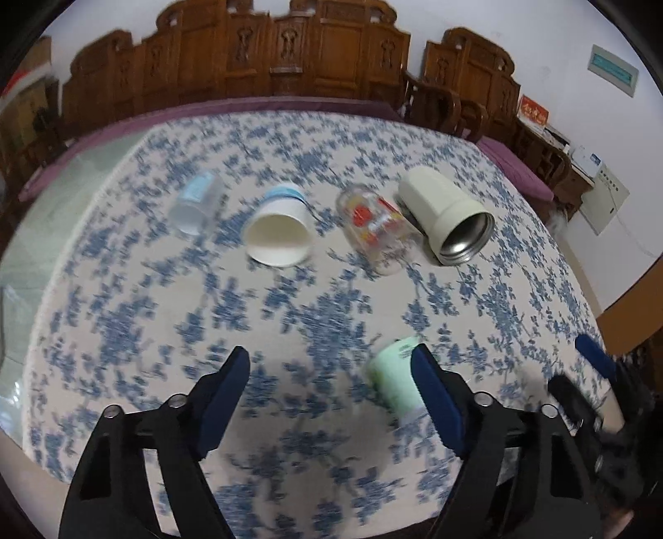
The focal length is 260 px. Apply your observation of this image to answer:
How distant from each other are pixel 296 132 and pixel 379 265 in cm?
38.5

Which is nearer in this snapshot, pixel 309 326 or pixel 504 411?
pixel 504 411

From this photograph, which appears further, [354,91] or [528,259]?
[354,91]

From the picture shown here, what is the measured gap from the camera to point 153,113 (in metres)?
0.855

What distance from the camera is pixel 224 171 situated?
14.63 inches

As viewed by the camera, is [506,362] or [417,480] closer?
[417,480]

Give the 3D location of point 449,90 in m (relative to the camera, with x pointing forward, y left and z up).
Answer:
(0.623, -0.411, 0.662)

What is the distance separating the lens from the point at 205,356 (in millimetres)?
208

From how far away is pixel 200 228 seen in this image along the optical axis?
289 mm

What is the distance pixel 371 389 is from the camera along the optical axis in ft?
0.701

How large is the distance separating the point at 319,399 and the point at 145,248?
279 mm

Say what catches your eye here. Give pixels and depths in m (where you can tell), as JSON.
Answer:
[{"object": "clear plastic cup", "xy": [195, 203]}, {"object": "cream steel-lined tumbler", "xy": [448, 216], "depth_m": 0.262}, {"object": "white paper cup", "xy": [280, 232], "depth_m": 0.247}, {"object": "blue-flowered tablecloth", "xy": [290, 332], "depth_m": 0.234}, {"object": "pale green cup", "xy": [394, 377], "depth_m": 0.177}, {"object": "printed glass", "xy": [373, 228]}]

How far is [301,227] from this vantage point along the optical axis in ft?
0.790

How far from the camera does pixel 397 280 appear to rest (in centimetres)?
28.8

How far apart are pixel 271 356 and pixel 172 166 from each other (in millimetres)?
404

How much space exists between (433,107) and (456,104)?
0.146 m

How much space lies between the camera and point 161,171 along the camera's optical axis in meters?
0.363

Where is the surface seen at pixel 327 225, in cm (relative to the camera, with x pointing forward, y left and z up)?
(32.3, 0.5, 7.2)
